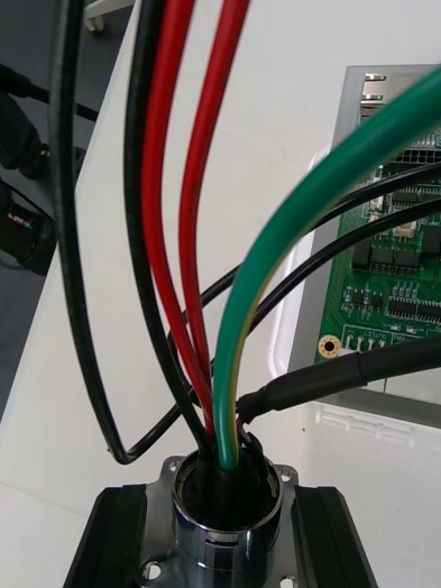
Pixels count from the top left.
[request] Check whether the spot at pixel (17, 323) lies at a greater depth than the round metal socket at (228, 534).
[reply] yes
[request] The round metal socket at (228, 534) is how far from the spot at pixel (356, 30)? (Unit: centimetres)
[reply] About 42.0 centimetres, straight-line.
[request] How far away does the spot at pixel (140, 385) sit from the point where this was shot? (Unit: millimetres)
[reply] About 352 millimetres from the camera.
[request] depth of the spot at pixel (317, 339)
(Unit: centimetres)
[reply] Approximately 18.1 centimetres.
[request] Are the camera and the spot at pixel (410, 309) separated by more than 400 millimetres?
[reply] no
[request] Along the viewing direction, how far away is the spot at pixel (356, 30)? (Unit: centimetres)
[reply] Maybe 38.0 centimetres.
